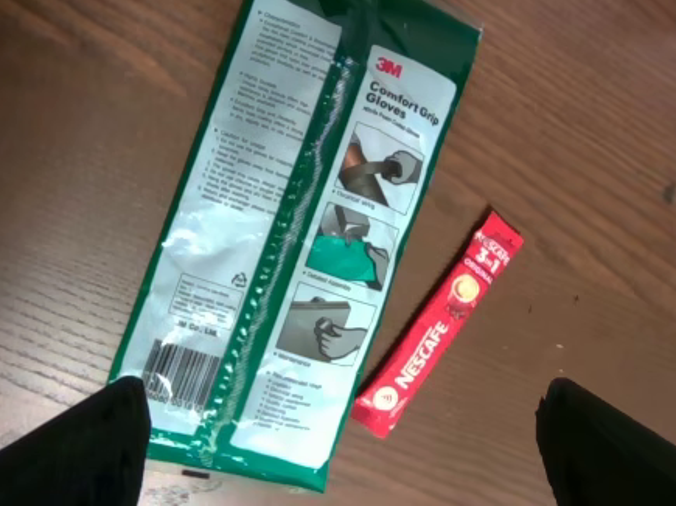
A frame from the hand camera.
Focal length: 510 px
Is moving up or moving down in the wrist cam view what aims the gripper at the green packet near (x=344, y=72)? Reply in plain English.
Up, in its own frame.

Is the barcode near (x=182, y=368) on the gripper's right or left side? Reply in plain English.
Left, judging by the image.

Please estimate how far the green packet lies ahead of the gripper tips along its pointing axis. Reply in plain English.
I'd say 0.22 m.

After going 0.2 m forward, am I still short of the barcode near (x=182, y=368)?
no

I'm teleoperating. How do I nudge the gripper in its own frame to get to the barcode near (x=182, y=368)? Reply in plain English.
Move 0.08 m to the left, 0.11 m down and 0.14 m forward.

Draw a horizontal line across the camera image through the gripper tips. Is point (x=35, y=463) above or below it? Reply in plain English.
Point (x=35, y=463) appears below the gripper tips in the camera image.

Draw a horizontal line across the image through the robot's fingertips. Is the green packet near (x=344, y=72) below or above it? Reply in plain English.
In the image, the green packet near (x=344, y=72) is above the robot's fingertips.

